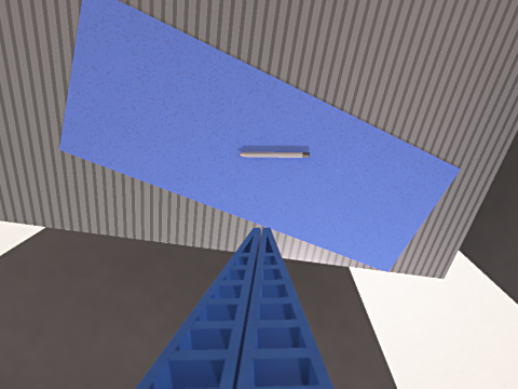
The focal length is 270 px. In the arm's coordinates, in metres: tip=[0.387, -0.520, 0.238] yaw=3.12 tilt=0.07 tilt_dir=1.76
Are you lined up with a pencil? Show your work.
Pencil: pixel (275, 155)
Going straight down, the gripper lands at: (271, 138)
Error right in the picture ≈ 0.007 m
Error up in the picture ≈ -0.024 m
Picture right, in the arm's axes = (cos(yaw), sin(yaw)) = (cos(3.12), sin(3.12)) = (-1.000, 0.022)
Picture up, in the arm's axes = (-sin(yaw), cos(yaw)) = (-0.022, -1.000)
Move = error right × picture right + error up × picture up = 0.007 × (-1.000, 0.022) + (-0.024) × (-0.022, -1.000) = (-0.006, 0.024) m
Goal = tip + move = (0.387, -0.520) + (-0.006, 0.024) = (0.381, -0.496) m
Distance to move = √((-0.006)² + 0.024²) = 0.025 m
Lined up (within 0.02 m)? 0.025 ≥ 0.02, so no
